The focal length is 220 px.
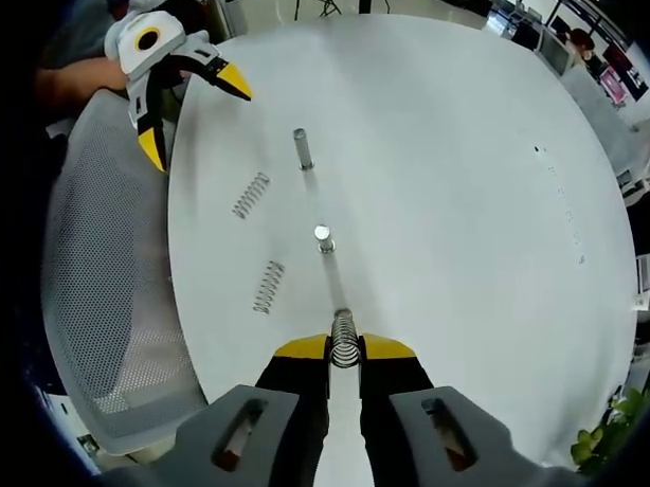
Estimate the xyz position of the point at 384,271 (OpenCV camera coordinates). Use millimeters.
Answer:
(58, 28, 213)

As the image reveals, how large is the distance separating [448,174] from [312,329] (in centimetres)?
23.3

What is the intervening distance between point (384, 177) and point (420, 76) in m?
0.228

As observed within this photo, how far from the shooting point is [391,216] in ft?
0.736

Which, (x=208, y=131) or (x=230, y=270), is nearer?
(x=230, y=270)

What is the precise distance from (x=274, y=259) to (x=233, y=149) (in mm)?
156

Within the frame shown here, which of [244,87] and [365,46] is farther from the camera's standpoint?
[365,46]

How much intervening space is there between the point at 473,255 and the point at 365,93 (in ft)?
0.850

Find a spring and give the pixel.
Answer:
(346, 343)

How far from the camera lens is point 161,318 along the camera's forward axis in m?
0.213

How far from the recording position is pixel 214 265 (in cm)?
22.5

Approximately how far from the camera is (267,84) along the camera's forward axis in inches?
11.04

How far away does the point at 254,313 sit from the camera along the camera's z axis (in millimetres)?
212

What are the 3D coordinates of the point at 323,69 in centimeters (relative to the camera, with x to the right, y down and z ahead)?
(-0.7, -28.0, 28.1)

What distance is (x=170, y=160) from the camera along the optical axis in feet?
0.887

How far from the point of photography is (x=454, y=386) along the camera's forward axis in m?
0.180

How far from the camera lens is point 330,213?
0.750 feet

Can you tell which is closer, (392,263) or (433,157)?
(392,263)
